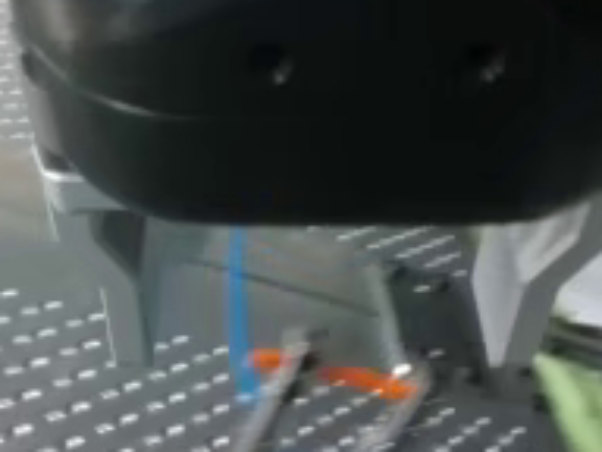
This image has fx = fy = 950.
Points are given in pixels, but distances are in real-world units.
The straight-line distance between the point at (227, 123) and the point at (330, 346) is 402 mm.
Ranking the point at (61, 378) and the point at (587, 422) by depth, the farther comes out as the point at (587, 422).
The distance between the lens and the point at (330, 346) is 478 mm.
